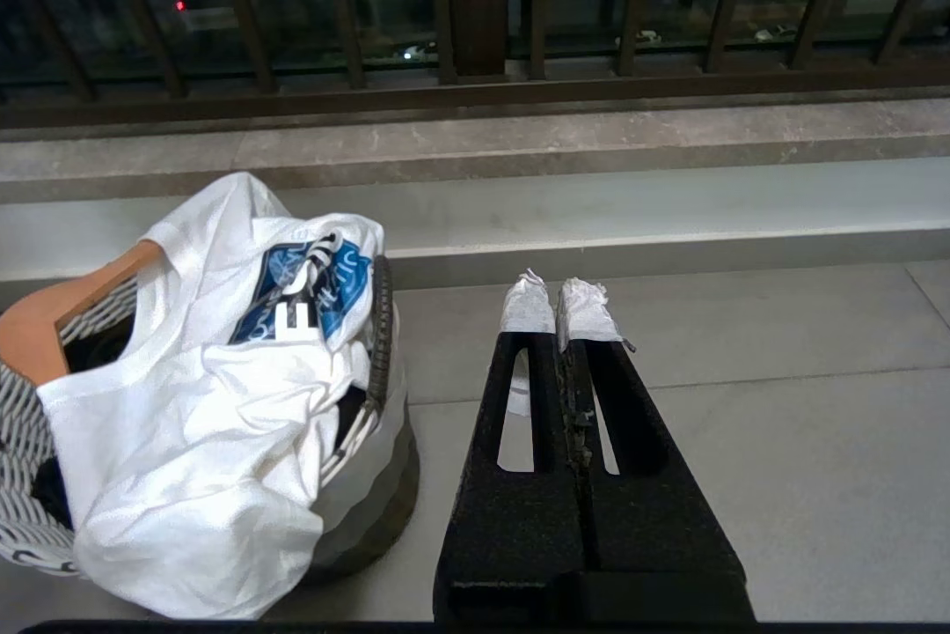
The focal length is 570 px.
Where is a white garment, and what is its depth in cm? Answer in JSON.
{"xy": [195, 425], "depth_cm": 43.3}
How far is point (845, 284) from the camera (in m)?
1.005
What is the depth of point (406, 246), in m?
0.965
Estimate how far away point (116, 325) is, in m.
0.592
